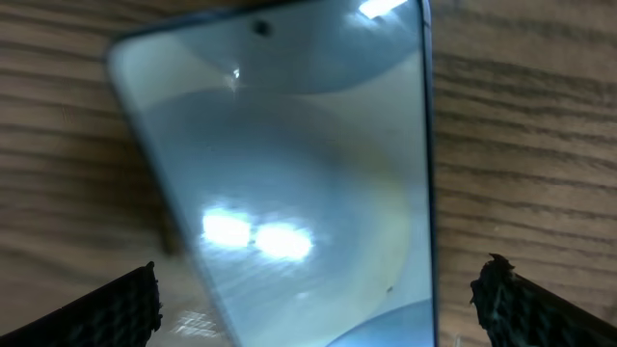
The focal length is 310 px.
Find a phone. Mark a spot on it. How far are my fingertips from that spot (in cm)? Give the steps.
Where the fingertips would meet: at (306, 285), depth ≈ 9.5 cm
Phone: at (273, 92), depth ≈ 8.3 cm
Forward = object depth − fingertip depth = 8.3 − 9.5 = -1.2 cm
Right of the fingertips ≈ -0.9 cm
Down from the fingertips ≈ -5.5 cm
Straight-line distance = √(forward² + right² + down²) = √((-1.2)² + (-0.9)² + (-5.5)²) = 5.7 cm
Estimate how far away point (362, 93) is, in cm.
8.4
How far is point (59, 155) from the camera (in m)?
0.088
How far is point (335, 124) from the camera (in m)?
0.087
